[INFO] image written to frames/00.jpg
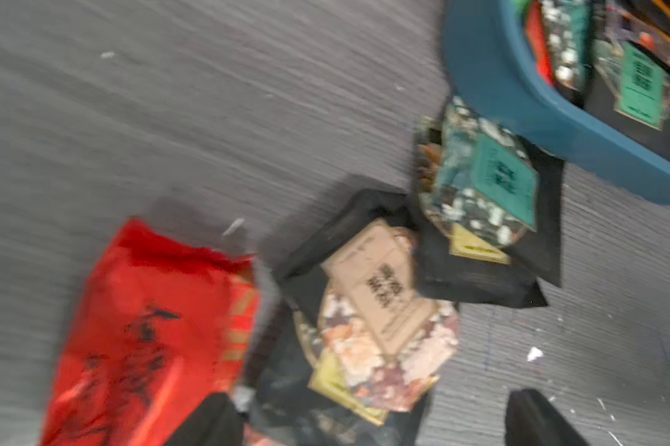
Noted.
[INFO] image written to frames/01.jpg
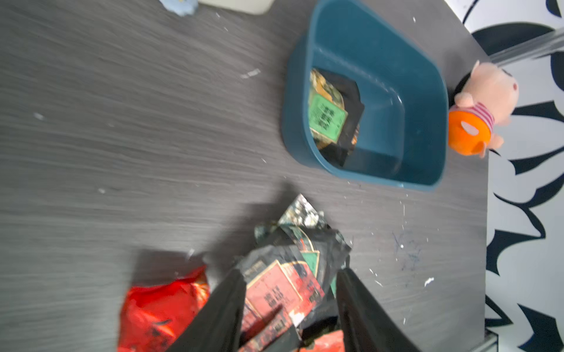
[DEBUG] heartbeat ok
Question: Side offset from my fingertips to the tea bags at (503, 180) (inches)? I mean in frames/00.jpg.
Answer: Right: 2.9 inches

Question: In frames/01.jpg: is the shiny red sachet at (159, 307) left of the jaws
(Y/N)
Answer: Y

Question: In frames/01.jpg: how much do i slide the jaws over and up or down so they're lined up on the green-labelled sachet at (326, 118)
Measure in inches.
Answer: Right: 1.8 inches, up: 1.5 inches

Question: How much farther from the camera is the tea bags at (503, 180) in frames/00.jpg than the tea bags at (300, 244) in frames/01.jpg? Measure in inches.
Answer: 1.4 inches

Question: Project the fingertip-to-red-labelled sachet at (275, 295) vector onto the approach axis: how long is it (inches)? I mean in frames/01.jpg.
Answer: 1.9 inches

